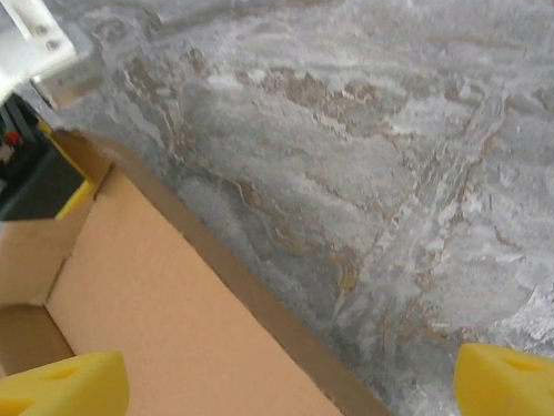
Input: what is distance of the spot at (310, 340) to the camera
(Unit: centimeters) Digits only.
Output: 24.1
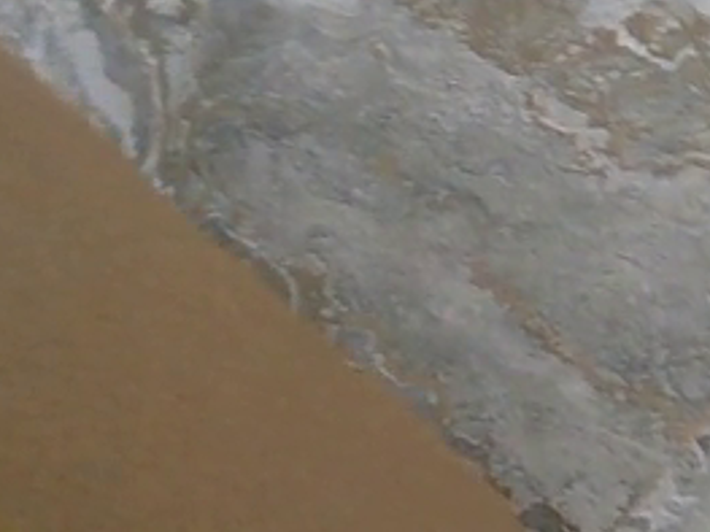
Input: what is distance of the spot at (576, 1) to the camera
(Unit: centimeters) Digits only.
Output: 27.9
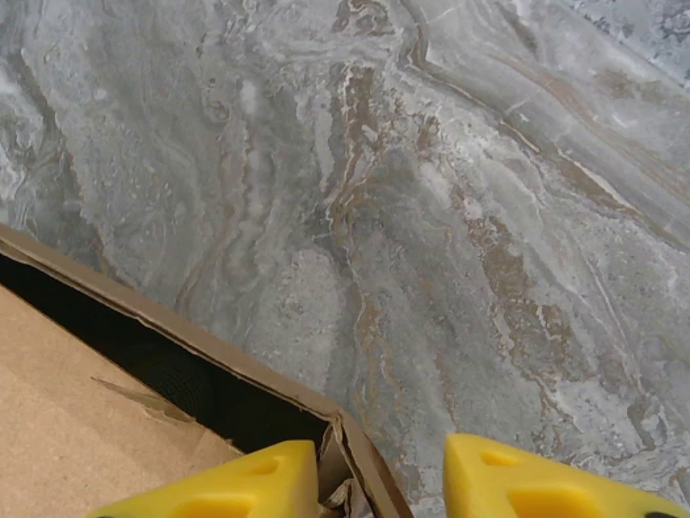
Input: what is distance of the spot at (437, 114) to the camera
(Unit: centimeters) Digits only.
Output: 37.7
